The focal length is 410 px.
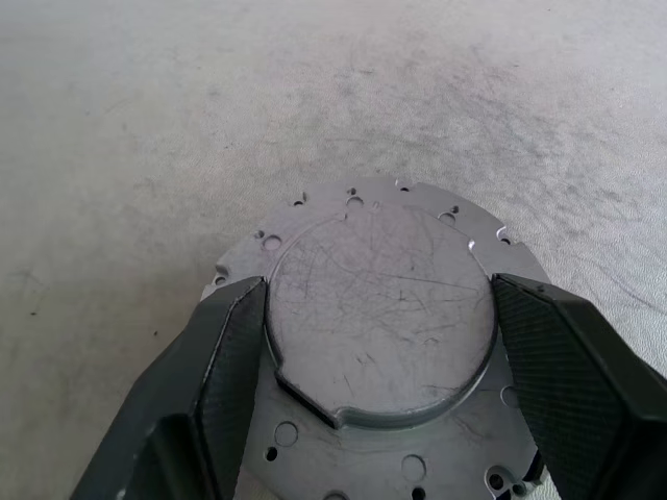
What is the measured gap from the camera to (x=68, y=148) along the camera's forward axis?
165 millimetres

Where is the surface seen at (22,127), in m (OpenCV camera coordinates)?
(-0.129, -0.052, 0.168)

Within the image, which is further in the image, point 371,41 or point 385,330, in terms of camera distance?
point 371,41

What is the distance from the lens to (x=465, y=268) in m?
0.105

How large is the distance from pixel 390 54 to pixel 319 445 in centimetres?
21.7

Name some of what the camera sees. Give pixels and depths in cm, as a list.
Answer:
- lid (381, 333): 9.4 cm

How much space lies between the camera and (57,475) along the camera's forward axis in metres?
0.103

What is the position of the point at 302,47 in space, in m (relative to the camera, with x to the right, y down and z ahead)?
(-0.018, -0.115, 0.227)

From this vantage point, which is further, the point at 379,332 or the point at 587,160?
the point at 587,160

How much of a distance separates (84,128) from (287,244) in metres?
0.123

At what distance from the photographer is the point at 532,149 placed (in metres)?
0.201

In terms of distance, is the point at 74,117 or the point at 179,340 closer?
the point at 179,340

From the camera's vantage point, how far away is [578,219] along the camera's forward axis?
177 millimetres

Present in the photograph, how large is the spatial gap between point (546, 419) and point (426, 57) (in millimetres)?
216

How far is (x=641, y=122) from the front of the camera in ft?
0.739

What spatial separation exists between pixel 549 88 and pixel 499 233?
16.6 cm

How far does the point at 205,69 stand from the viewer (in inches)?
8.06

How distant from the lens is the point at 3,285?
0.129 meters
